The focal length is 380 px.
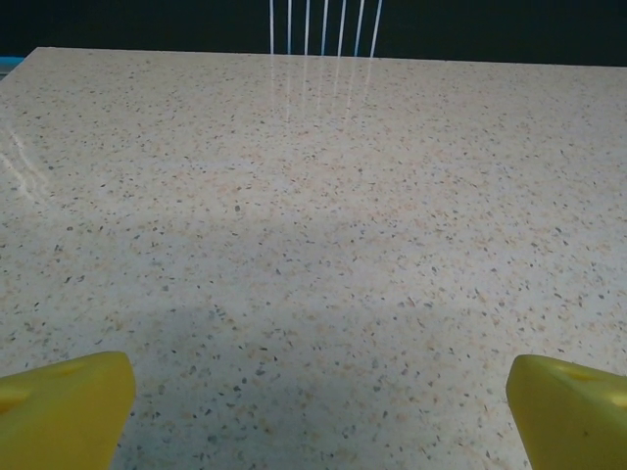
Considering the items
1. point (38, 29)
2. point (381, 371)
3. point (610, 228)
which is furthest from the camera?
point (38, 29)

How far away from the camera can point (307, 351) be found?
181mm

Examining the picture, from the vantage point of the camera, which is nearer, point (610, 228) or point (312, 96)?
point (610, 228)

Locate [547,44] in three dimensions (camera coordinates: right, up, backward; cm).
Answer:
(26.6, 21.6, -42.9)

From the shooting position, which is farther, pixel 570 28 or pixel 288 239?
pixel 570 28

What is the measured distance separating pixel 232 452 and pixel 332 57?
0.393m

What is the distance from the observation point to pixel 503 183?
28.1cm

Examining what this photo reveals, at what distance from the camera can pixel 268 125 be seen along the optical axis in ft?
1.033

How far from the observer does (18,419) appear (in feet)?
0.205

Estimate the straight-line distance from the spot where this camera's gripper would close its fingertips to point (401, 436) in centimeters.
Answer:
9.0

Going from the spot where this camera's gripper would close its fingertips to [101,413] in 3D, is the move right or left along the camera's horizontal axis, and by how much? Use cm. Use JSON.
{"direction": "left", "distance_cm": 4.8}

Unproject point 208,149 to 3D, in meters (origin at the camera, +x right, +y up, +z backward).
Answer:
(-0.079, 0.064, -0.287)

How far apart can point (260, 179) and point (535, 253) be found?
0.185 meters

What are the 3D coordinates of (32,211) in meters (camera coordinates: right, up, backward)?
(-0.173, 0.014, -0.232)

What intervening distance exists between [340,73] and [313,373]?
0.316 metres

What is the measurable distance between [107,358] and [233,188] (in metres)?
0.183

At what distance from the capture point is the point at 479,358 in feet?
0.605

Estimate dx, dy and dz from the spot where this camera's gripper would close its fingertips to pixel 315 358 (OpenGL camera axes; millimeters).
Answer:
(0, -24, -86)

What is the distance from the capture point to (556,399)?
0.249 feet

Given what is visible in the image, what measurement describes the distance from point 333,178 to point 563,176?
0.592 feet

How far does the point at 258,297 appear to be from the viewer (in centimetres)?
20.0

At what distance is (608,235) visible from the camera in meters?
0.250

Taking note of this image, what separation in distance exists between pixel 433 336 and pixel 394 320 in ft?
0.068

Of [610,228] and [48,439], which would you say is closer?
[48,439]

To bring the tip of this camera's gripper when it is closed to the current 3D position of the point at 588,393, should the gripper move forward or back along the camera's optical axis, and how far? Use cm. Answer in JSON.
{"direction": "back", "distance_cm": 2.3}

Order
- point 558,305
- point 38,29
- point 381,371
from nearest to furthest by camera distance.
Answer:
point 381,371 < point 558,305 < point 38,29

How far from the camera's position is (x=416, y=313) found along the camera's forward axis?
200 millimetres
